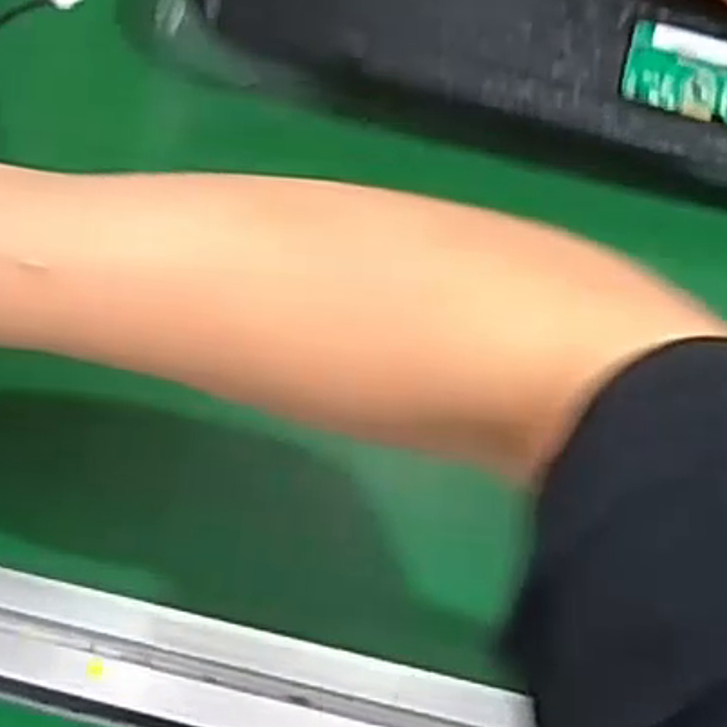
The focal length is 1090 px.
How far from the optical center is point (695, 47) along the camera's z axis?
626 millimetres

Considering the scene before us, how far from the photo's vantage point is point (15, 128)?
0.603 metres

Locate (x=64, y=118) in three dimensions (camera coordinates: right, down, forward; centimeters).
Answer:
(-17.6, -14.4, 61.6)

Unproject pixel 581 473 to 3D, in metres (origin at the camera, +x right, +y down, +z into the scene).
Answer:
(0.047, 0.023, 0.249)

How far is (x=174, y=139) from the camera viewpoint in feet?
2.057

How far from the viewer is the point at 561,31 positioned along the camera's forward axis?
63.1 cm

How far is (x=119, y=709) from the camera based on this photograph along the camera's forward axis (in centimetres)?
42.7

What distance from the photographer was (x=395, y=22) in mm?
628

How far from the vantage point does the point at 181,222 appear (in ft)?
0.974

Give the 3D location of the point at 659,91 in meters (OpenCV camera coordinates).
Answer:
(0.170, -0.157, 0.619)

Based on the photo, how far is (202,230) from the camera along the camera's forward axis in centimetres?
29.7

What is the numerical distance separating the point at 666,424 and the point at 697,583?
0.038 m

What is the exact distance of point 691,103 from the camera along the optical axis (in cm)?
61.4
